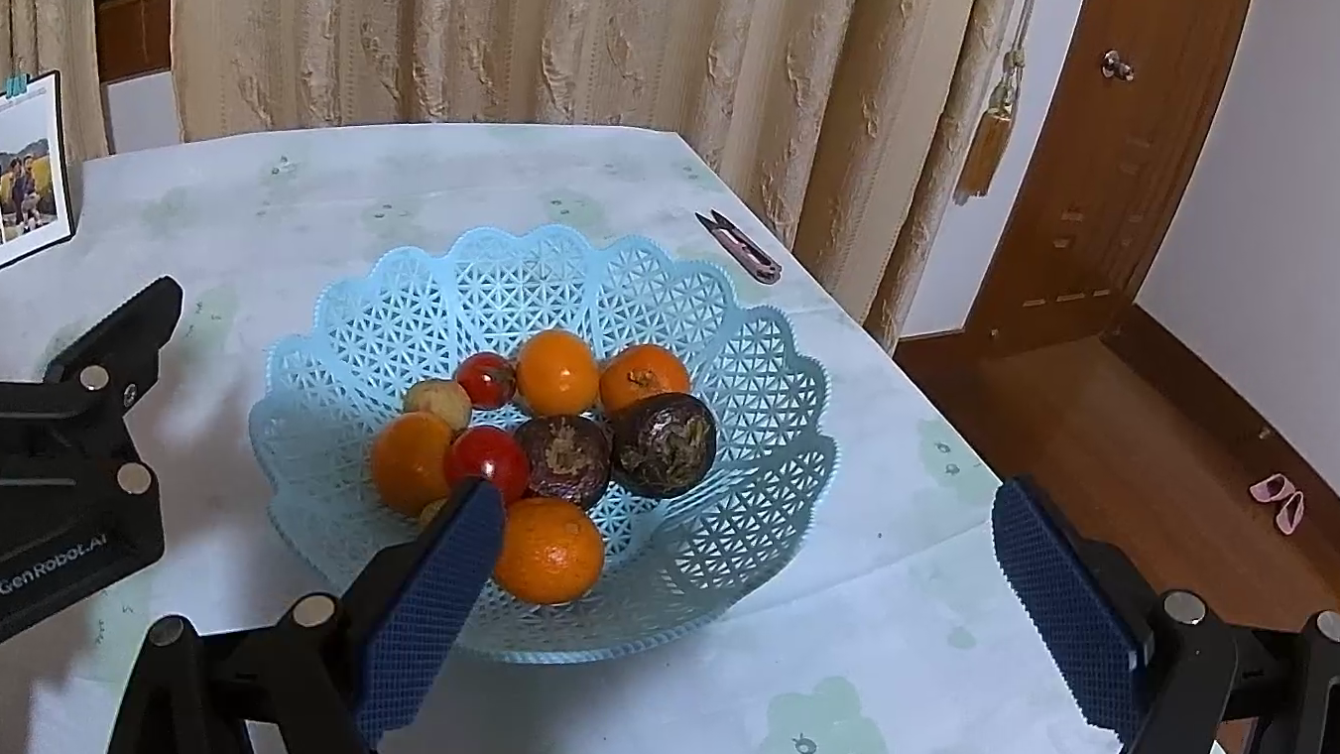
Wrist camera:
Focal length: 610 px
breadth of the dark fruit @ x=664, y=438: 3.9 centimetres
